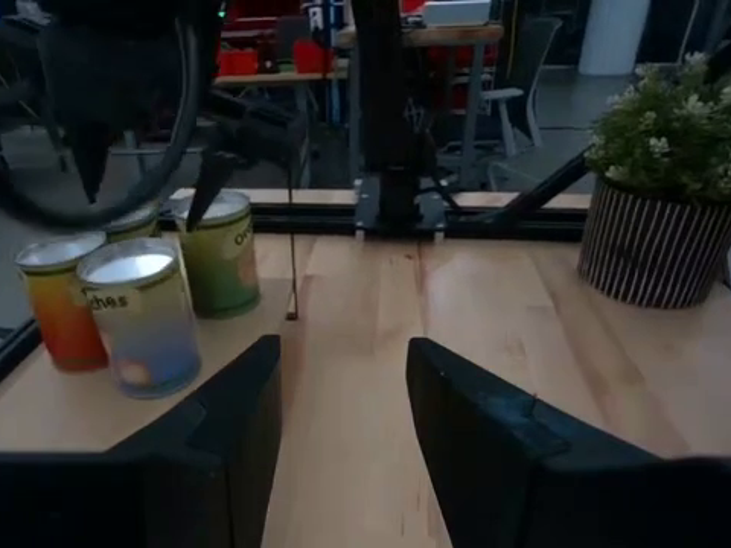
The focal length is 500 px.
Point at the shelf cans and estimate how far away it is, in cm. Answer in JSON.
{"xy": [137, 311], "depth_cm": 34.4}
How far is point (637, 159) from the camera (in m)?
0.457
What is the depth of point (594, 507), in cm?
5.0
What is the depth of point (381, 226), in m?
0.664
